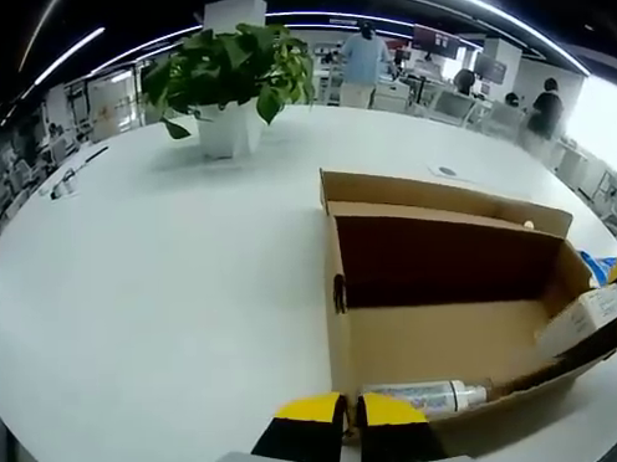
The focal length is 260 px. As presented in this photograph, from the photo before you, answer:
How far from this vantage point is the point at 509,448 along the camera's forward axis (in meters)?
0.111

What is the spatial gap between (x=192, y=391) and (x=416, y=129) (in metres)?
0.903

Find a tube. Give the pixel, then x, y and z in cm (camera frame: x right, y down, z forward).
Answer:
[427,395], at (8.0, 11.4, 14.2)

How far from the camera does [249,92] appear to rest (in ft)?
1.442

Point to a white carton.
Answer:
(582, 314)

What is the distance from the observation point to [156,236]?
0.338m

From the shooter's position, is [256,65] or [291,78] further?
[291,78]

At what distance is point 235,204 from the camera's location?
0.391 meters

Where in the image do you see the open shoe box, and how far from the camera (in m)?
(439,335), 0.203 m

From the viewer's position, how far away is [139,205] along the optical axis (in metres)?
0.411

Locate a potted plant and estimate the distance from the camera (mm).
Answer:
(234, 87), 411 mm

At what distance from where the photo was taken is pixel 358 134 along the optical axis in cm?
67.4

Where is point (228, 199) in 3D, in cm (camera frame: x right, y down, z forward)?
(-12.8, -5.3, 40.3)

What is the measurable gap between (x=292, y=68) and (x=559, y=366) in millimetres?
648

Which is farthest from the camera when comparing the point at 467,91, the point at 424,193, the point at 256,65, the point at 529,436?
the point at 467,91

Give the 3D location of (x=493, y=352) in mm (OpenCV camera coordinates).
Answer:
(173, 110, 182)

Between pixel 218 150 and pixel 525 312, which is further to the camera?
pixel 218 150

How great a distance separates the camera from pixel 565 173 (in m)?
2.746

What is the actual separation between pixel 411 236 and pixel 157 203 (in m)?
0.415

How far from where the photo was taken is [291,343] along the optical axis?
0.215 metres

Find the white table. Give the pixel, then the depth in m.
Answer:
(153,286), 0.267 m

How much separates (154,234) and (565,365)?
56.3 cm
